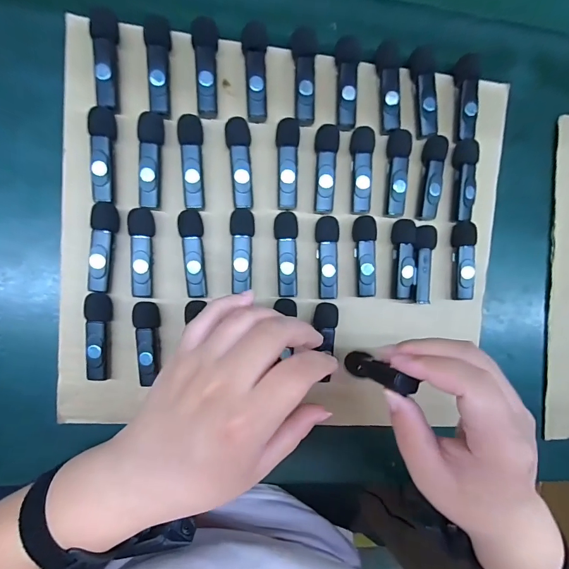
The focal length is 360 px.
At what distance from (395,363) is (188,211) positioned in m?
0.184

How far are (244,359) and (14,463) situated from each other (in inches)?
8.78

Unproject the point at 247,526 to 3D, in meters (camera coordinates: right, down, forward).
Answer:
(-0.036, 0.232, 0.317)

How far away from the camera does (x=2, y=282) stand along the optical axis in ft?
0.886

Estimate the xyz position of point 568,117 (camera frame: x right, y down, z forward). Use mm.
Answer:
(249, -141, 356)

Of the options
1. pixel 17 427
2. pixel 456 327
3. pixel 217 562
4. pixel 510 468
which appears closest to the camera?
pixel 510 468

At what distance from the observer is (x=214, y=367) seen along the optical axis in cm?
18.7

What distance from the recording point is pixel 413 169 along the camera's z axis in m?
0.323

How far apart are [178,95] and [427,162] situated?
0.664ft

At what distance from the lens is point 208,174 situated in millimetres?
297

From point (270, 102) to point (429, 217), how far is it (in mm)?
157

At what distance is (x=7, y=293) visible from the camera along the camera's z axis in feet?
0.887

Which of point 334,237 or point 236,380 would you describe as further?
point 334,237

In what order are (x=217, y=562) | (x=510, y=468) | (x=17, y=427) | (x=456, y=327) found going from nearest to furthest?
1. (x=510, y=468)
2. (x=217, y=562)
3. (x=17, y=427)
4. (x=456, y=327)

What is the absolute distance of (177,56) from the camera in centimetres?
29.3

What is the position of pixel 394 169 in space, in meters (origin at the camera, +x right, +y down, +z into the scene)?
(0.087, -0.088, 0.311)

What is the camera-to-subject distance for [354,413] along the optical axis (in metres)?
0.279

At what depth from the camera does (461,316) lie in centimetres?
33.0

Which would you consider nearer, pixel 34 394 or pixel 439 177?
pixel 34 394

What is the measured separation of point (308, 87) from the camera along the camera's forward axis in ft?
0.973

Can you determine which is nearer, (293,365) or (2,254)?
(293,365)

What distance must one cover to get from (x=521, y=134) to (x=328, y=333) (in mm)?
239

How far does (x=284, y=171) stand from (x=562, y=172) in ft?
0.847
